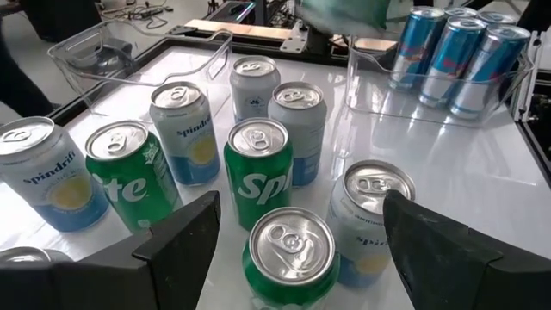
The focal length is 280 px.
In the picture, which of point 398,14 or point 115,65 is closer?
point 398,14

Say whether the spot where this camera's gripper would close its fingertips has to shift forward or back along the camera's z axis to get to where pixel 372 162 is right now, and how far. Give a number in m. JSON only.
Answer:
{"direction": "forward", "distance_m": 0.123}

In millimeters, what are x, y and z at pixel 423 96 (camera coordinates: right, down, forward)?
(263, -111, 501)

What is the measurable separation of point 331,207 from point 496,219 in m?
0.25

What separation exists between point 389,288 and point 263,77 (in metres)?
0.27

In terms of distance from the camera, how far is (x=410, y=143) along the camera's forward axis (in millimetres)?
437

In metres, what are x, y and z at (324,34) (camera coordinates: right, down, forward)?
(0.099, -0.260, 0.588)

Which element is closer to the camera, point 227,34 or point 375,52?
point 375,52

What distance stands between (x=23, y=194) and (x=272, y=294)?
0.871 ft

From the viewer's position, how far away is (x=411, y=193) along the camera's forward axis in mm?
210

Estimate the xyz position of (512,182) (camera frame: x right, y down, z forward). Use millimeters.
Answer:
(324, 34, 380)

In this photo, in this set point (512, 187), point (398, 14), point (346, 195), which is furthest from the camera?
point (398, 14)

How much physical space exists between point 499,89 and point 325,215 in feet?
1.19

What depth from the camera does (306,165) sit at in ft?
1.12

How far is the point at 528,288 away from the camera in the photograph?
0.165 feet

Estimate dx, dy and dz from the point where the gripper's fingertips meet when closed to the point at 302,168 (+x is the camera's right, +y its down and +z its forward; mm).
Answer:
(21, -6, 231)

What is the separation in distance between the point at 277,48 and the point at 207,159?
404 mm

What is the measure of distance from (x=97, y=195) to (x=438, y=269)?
35.0 cm

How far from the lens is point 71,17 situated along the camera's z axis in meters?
2.83

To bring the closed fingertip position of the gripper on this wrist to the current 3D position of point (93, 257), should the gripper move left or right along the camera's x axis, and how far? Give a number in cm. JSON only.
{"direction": "left", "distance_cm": 5.0}

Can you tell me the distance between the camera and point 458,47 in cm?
43.5

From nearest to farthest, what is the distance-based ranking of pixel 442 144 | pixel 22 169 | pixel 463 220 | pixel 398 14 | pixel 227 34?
pixel 22 169, pixel 463 220, pixel 442 144, pixel 398 14, pixel 227 34

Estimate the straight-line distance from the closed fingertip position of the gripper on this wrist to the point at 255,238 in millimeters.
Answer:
85

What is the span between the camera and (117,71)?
56.2cm

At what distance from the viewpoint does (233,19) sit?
1851mm

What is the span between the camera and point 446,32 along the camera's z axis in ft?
1.45

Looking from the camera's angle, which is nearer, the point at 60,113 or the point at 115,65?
the point at 60,113
